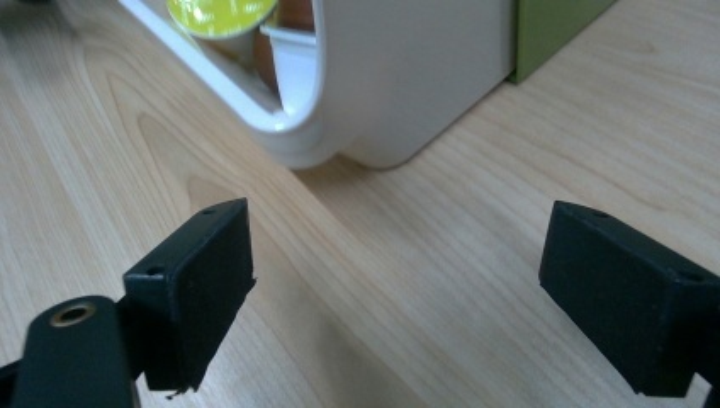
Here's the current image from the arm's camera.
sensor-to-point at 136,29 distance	24.2cm
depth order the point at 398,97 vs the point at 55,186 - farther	the point at 55,186
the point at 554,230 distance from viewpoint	9.0cm
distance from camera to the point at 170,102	19.8cm
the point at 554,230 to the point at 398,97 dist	6.5cm
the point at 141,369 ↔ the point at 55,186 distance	15.3cm
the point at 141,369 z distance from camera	6.5cm
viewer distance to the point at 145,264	6.4cm
